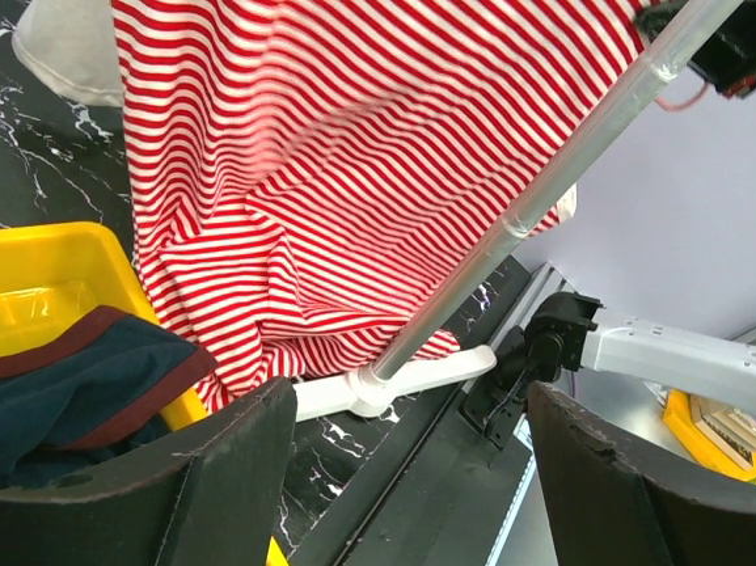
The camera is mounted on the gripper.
Q: Compared with the right side of the image, does the left side show less or more of the yellow bin located at (67, 269)?
A: More.
Q: Which image direction, left or right, takes a centred tool toward the yellow bin located at (67, 269)?
A: Left.
